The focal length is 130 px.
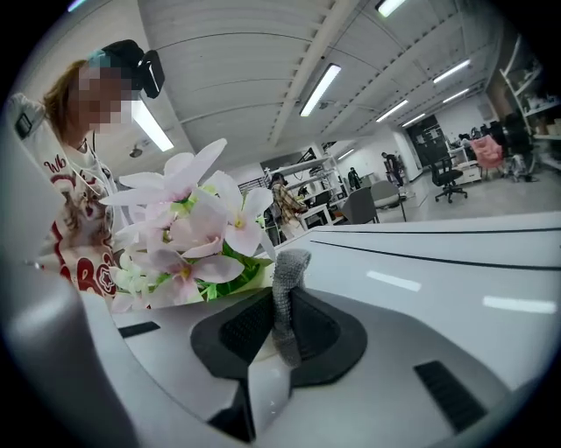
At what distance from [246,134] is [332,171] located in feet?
7.94

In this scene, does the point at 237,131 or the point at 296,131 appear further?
the point at 296,131

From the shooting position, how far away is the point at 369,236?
10.58 inches

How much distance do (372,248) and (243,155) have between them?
381.4 centimetres

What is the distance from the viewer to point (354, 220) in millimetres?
1406

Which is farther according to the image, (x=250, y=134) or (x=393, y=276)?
(x=250, y=134)

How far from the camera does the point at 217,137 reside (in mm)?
2362

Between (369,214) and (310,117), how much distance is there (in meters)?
3.03

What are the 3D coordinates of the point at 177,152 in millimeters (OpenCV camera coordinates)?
(-2166, -1428, 2101)

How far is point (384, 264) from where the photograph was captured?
167mm

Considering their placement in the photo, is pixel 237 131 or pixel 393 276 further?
pixel 237 131

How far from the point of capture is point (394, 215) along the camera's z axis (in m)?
2.21

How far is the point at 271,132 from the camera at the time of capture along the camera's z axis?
3.03 meters

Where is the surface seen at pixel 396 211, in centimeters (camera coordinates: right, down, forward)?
(248.1, -23.3, 235.4)

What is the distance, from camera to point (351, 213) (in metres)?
1.39

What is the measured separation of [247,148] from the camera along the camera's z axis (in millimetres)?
3313

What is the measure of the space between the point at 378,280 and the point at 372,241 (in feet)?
0.40
